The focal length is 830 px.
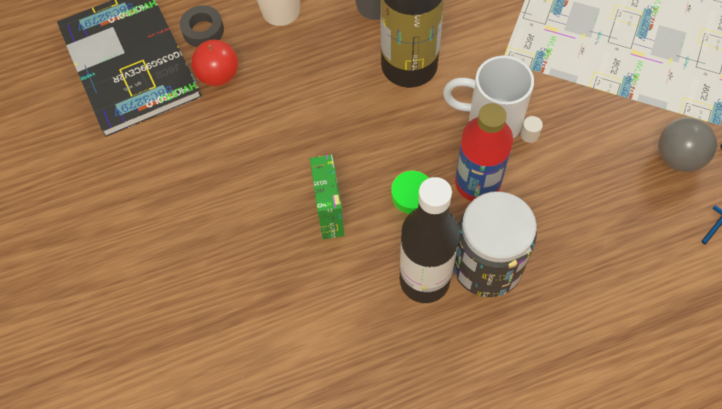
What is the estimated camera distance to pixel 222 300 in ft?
3.214

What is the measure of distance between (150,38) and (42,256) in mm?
326

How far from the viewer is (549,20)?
1142 millimetres

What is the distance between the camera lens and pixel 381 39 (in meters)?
1.054

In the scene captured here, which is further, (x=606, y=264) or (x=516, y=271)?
(x=606, y=264)

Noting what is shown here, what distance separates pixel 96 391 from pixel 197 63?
0.422 meters

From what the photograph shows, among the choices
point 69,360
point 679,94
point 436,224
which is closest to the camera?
point 436,224

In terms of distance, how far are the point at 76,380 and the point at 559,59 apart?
28.62 inches

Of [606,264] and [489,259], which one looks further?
[606,264]

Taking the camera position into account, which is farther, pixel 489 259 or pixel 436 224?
pixel 489 259

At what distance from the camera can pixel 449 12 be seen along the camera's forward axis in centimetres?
115.3

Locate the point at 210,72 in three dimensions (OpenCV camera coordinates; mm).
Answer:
(-192, -168, 1068)

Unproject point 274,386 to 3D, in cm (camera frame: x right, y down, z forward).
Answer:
(-9.7, 20.4, 93.4)

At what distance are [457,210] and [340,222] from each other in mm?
150

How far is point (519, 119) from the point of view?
3.360 feet

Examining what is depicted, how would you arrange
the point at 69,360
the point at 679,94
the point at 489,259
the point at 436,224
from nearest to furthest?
the point at 436,224 → the point at 489,259 → the point at 69,360 → the point at 679,94

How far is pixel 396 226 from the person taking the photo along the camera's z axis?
101.5 centimetres

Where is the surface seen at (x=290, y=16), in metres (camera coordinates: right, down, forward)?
(-0.096, -0.256, 1.138)

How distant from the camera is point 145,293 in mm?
986

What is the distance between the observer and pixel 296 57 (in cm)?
112.7

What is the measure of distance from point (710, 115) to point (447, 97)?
0.343m

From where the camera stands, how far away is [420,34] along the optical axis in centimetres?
100.0

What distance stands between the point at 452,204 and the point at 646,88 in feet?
1.015
